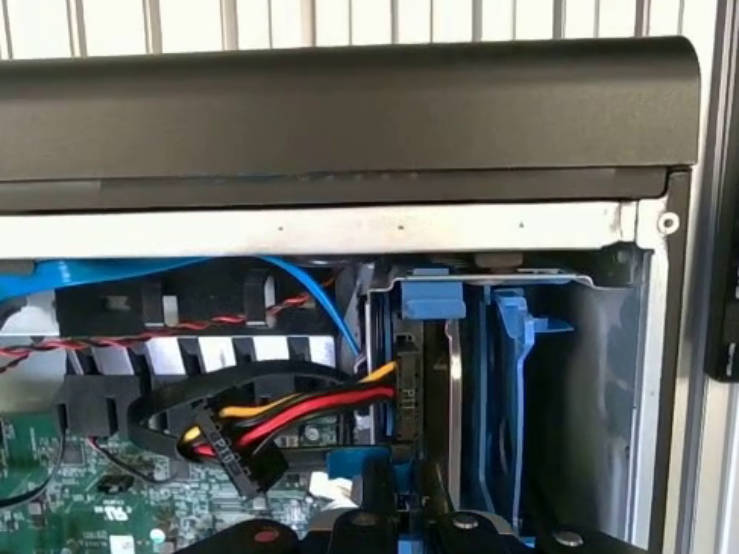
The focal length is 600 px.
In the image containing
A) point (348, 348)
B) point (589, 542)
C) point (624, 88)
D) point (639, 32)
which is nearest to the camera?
point (589, 542)

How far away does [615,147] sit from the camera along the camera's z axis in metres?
0.136

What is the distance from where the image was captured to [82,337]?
0.712 feet

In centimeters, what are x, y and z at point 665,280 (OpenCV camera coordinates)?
(7.0, 0.1, 14.2)

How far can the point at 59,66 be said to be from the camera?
0.476ft

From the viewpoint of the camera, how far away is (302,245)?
143 mm

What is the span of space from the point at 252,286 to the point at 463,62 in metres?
0.105

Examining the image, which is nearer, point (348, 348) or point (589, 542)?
point (589, 542)

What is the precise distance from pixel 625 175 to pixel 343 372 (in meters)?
0.119

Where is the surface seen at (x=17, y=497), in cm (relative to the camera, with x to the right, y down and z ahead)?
(-18.7, 11.7, 30.4)

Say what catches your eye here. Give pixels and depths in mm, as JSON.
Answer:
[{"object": "disk", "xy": [452, 396], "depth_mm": 167}]

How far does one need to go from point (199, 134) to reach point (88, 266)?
47mm

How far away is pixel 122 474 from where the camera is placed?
0.313 metres

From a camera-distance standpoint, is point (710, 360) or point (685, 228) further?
point (710, 360)

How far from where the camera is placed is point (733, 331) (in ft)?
0.942

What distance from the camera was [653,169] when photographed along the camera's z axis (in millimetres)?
138

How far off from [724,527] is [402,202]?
309 millimetres

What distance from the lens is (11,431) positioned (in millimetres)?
313
